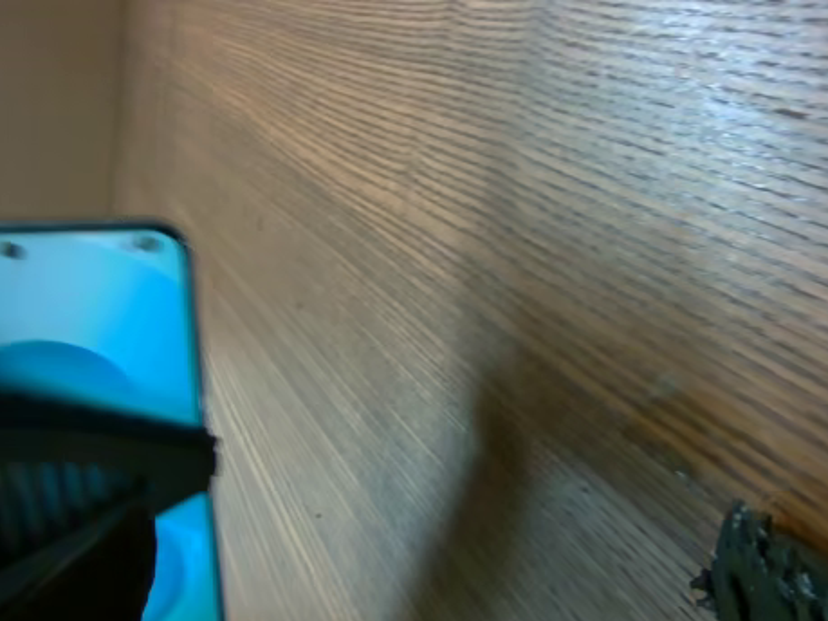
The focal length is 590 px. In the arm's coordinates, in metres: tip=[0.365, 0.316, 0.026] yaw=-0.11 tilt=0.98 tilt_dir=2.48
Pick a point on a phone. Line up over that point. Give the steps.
Phone: pixel (40, 309)
Spot straight below the gripper: (588, 498)
Offset right in the picture ≈ -0.073 m
Offset up in the picture ≈ 0.038 m
Picture right, in the arm's axes = (cos(yaw), sin(yaw)) = (cos(-0.11), sin(-0.11)) = (0.994, -0.110)
Picture up, in the arm's axes = (-sin(yaw), cos(yaw)) = (0.110, 0.994)
Move = offset right × picture right + offset up × picture up = -0.073 × (0.994, -0.110) + 0.038 × (0.110, 0.994) = (-0.068, 0.046) m
New position = tip + move = (0.365, 0.316) + (-0.068, 0.046) = (0.297, 0.362) m
Distance to move = √((-0.068)² + 0.046²) = 0.082 m
Lined up before the move (within 0.02 m)? 0.082 ≥ 0.02, so no
